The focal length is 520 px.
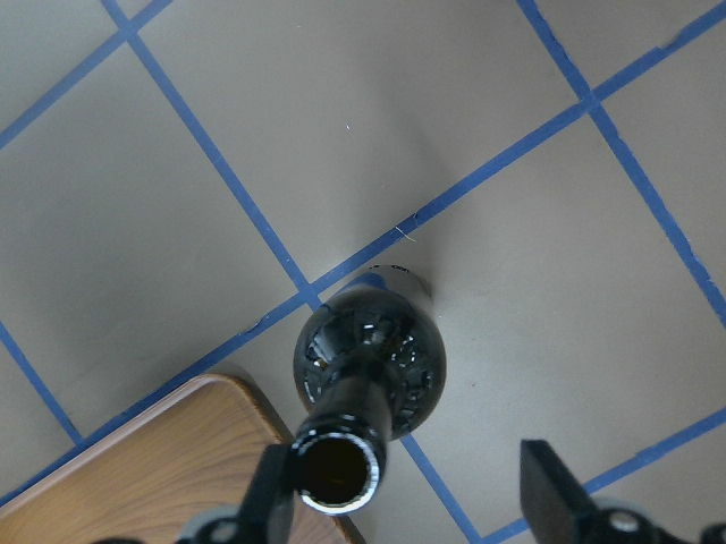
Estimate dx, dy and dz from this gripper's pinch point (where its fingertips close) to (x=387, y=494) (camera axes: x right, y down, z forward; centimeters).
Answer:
(0.3, 11.9, 25.4)

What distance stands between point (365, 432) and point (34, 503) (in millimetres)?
446

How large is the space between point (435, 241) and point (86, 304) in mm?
286

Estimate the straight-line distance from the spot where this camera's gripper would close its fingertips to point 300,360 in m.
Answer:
0.099

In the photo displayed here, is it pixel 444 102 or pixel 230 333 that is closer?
pixel 444 102

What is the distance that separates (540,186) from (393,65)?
5.29 inches

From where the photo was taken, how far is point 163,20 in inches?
15.22

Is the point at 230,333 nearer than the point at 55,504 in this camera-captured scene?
Yes

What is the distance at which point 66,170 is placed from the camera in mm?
413

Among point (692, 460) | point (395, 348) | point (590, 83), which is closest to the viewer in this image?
point (395, 348)

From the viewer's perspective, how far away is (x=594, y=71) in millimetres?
353

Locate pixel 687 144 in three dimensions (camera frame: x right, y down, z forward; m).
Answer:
(0.214, -0.084, 0.351)

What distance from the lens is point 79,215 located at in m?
0.417

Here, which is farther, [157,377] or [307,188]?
[157,377]

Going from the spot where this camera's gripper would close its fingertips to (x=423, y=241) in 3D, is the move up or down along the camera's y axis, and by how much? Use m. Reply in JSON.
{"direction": "up", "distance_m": 0.079}

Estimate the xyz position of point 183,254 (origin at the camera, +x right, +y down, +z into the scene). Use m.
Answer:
(-0.146, -0.011, 0.410)

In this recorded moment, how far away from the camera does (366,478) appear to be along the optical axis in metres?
0.157

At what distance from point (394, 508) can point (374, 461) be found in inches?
11.38

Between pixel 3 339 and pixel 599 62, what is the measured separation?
0.513m

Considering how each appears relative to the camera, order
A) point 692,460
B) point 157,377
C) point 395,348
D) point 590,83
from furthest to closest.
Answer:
point 157,377
point 692,460
point 590,83
point 395,348

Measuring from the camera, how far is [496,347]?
387mm

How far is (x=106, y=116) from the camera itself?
0.403m

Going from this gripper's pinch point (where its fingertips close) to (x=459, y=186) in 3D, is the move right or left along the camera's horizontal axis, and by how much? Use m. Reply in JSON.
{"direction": "right", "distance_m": 0.054}

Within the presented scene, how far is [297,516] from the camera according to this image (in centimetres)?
42.3

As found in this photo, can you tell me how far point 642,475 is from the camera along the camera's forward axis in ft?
1.262

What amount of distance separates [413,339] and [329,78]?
224mm

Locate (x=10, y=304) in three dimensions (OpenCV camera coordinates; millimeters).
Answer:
(-301, 30, 437)
